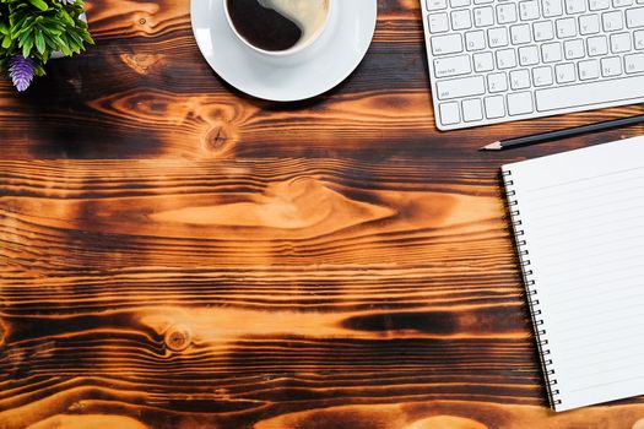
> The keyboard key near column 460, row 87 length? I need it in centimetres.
3.8 centimetres.
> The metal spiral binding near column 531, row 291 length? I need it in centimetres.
19.9 centimetres.
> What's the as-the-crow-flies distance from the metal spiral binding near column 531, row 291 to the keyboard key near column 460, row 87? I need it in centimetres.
That's roughly 18.0 centimetres.
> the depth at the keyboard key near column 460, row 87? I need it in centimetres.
I'd say 82.2 centimetres.
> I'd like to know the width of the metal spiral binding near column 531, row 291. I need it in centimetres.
My estimate is 0.8 centimetres.
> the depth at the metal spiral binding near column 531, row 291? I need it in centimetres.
About 81.5 centimetres from the camera.
